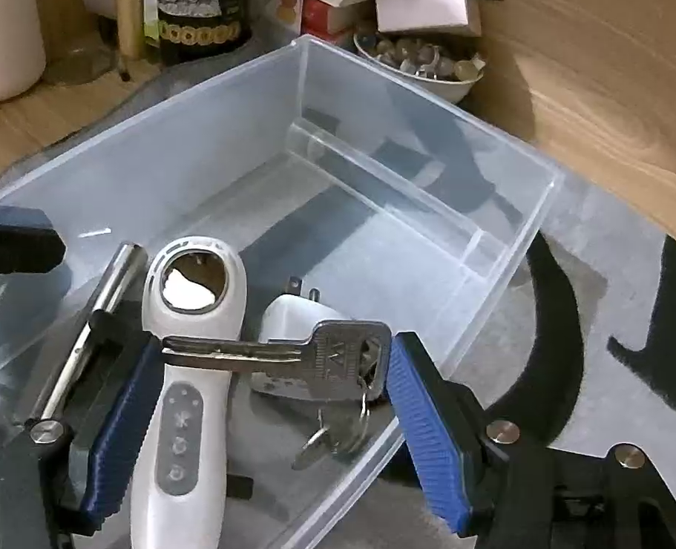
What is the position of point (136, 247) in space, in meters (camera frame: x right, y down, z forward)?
(-0.096, -0.012, 0.204)

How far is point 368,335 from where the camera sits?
12.9 centimetres

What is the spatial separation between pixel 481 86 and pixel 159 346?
0.373m

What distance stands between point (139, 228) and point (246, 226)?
5.8 centimetres

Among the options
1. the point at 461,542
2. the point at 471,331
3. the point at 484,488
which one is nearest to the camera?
the point at 484,488

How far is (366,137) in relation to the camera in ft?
0.845

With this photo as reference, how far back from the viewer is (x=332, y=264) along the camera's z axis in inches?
9.35

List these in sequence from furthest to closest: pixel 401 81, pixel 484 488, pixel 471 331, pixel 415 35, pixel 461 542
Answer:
pixel 415 35
pixel 401 81
pixel 461 542
pixel 471 331
pixel 484 488

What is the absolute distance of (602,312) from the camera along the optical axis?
25.2 cm

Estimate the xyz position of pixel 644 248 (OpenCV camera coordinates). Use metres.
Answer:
(0.235, -0.013, 0.291)

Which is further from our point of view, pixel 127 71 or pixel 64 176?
pixel 127 71

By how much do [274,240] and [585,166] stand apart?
298mm

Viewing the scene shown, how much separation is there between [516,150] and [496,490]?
0.174 m

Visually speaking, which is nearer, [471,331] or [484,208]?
[471,331]

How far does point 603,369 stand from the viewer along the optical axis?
22.7 centimetres

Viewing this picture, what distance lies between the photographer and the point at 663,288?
0.890 feet

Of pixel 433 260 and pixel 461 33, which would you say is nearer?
pixel 433 260

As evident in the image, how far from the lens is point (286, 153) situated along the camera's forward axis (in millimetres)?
281

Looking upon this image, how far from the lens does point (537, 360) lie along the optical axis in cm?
22.5

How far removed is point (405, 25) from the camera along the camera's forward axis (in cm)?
30.6

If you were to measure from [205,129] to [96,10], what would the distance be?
29.6 cm

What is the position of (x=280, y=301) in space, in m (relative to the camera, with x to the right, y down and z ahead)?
(-0.022, 0.010, 0.174)

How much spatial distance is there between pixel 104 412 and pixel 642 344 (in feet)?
0.953
